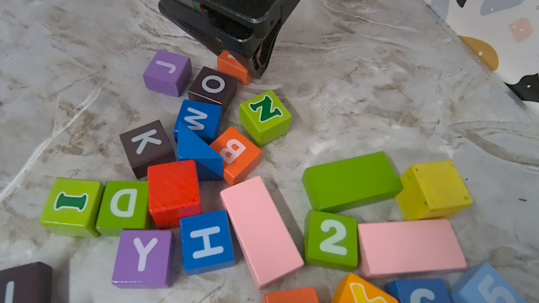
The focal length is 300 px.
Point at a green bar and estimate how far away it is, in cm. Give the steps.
Pixel: (360, 180)
Edge pixels: (307, 193), (396, 173)
Size in pixels = √((396 - 307)² + (193 - 173)²) = 91 px
Real size ≈ 6.4 cm
Depth = focal length · real size / size in pixels = 300 · 6.4 / 91 = 21.1 cm
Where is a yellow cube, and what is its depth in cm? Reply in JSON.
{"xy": [434, 196], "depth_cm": 18.3}
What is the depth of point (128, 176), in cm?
21.3
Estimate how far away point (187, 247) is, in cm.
17.5
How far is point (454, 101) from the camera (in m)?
0.262
